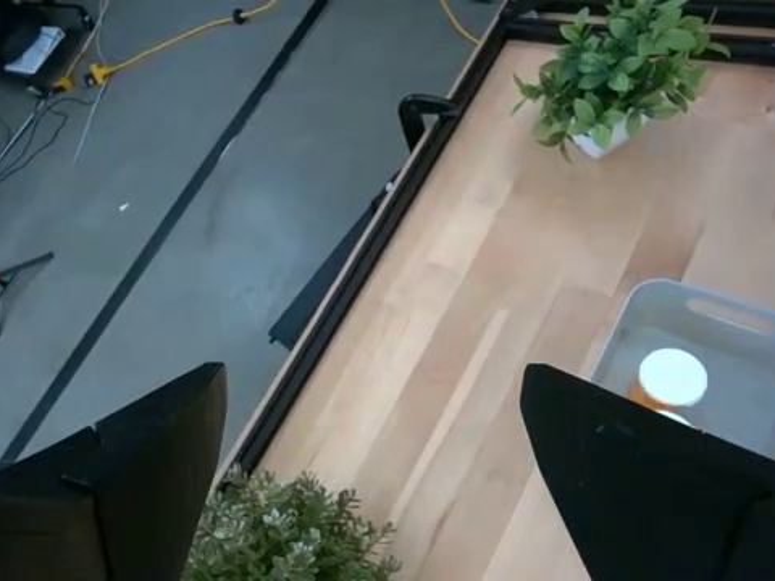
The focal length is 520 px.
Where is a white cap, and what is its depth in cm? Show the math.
Location: (670, 376)
Edges: (672, 349), (672, 405)
Span in pixels = 405 - 349 = 56 px
Physical span ≈ 4.6 cm
Distance from the camera = focal length * physical span / span in pixels = 520 * 4.6 / 56 = 42.7 cm
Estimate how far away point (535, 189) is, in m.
0.593
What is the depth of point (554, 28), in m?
0.667
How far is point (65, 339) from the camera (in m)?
1.969
